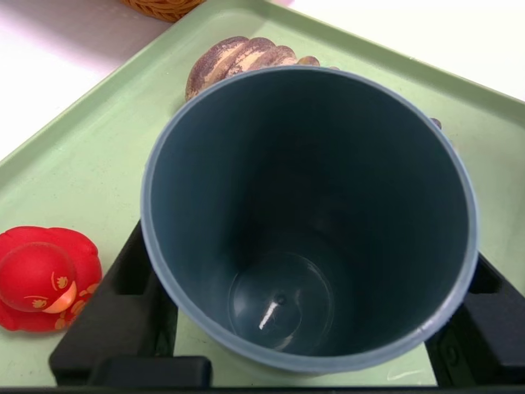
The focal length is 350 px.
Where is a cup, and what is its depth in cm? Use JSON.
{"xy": [308, 218], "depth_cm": 14.9}
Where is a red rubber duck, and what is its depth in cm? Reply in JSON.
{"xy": [38, 279], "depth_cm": 12.8}
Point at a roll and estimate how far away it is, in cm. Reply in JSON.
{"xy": [238, 54], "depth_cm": 18.8}
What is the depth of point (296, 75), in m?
0.096
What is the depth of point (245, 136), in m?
0.111
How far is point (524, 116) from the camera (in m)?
0.222
